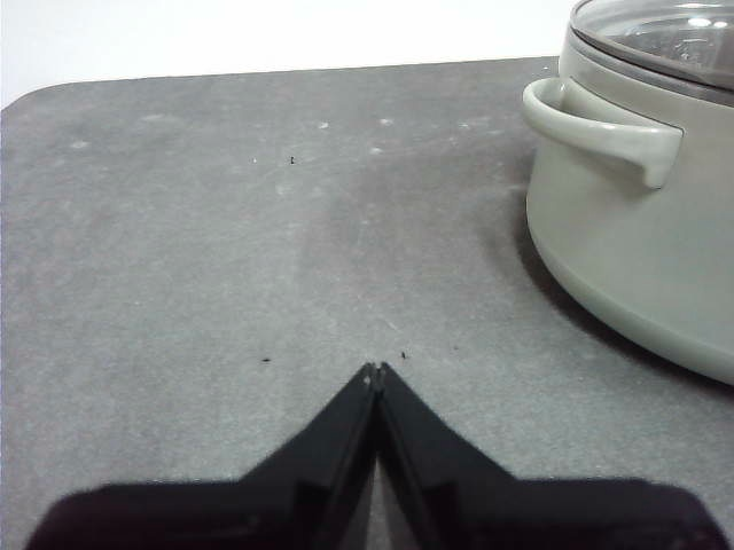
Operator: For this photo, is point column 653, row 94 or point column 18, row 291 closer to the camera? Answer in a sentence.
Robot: The nearer one is point column 653, row 94.
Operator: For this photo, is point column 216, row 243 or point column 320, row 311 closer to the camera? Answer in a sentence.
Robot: The nearer one is point column 320, row 311.
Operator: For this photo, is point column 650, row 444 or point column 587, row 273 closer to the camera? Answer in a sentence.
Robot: The nearer one is point column 650, row 444.
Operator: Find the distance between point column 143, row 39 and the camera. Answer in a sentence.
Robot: Point column 143, row 39 sits about 0.647 m away.
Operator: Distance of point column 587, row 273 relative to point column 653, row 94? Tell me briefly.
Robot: Somewhere around 0.090 m.
